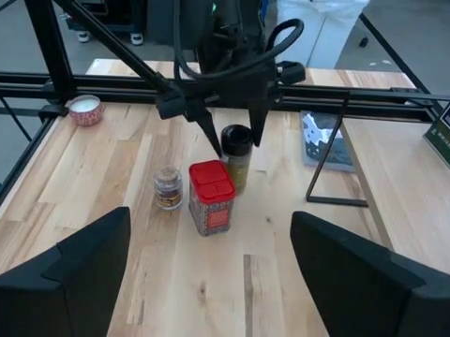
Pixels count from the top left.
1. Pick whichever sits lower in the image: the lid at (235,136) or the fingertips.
The fingertips
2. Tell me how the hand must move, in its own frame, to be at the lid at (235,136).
Right 5.7 centimeters, down 4.3 centimeters and forward 30.0 centimeters
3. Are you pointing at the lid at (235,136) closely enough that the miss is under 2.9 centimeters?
No
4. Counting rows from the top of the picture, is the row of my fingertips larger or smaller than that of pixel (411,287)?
Smaller
